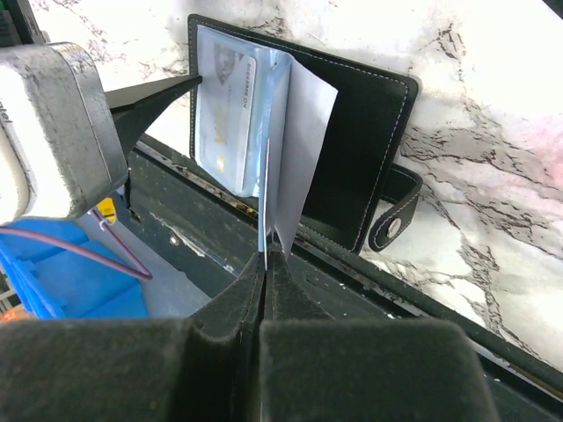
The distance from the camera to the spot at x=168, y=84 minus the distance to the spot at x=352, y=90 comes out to 0.038 meters.
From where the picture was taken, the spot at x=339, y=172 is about 0.191 meters away.
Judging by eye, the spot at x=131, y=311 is 0.515 meters from the camera.
